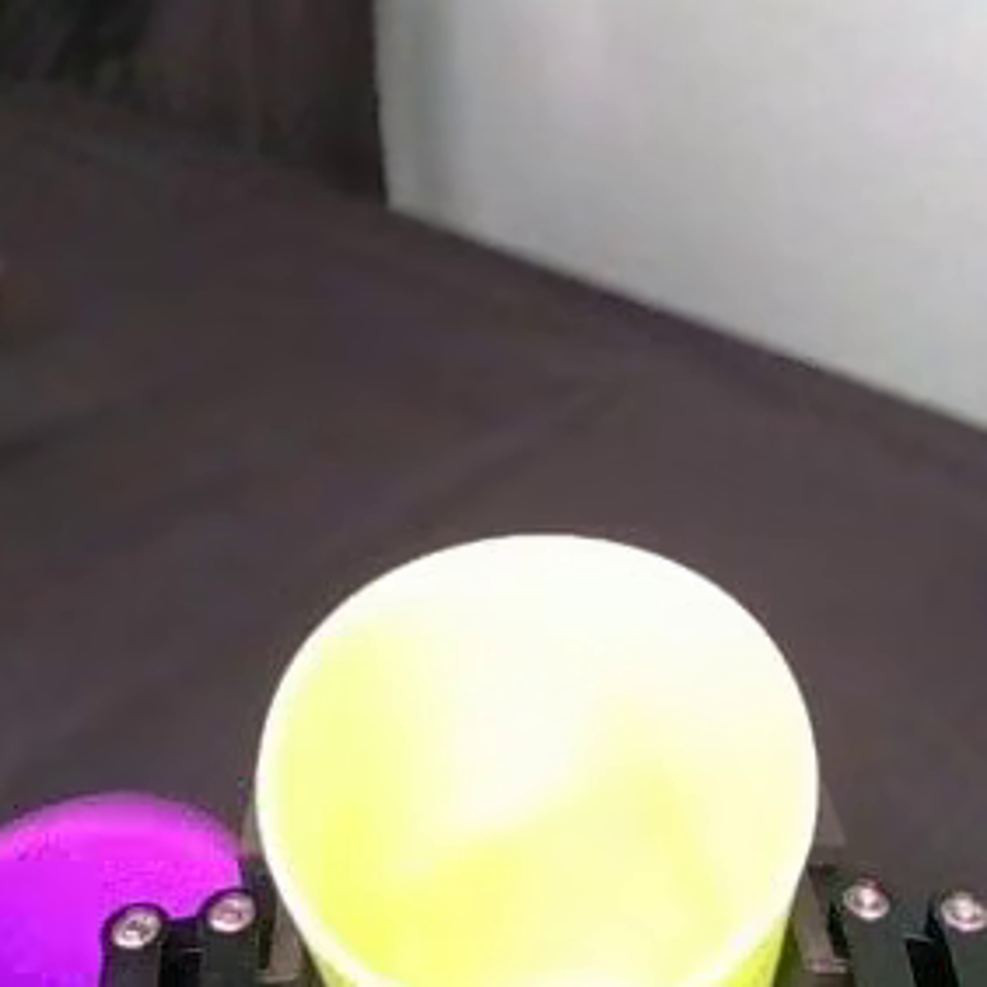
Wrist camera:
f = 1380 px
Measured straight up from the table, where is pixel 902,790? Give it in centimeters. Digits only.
0.0
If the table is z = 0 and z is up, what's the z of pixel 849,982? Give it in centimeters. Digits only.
15.8
